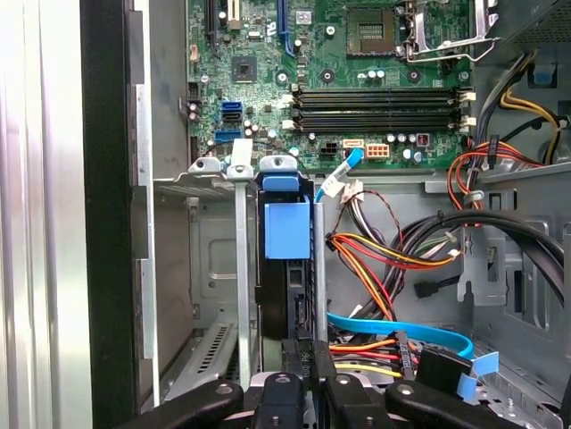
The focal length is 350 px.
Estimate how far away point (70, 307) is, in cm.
32.9
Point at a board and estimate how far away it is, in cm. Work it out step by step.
Position in the image: (260, 88)
Endpoints: (193, 86), (468, 86)
Span in the image = 468 - 193 = 275 px
True span ≈ 24.1 cm
Distance from the camera = focal length * true span / span in the image = 350 * 24.1 / 275 = 30.7 cm
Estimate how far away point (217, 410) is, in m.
0.10
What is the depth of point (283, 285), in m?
0.17
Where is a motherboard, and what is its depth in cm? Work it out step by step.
Position in the image: (310, 79)
Endpoints: (188, 86), (469, 86)
Span in the image = 469 - 188 = 281 px
True span ≈ 24.5 cm
Distance from the camera = focal length * true span / span in the image = 350 * 24.5 / 281 = 30.5 cm
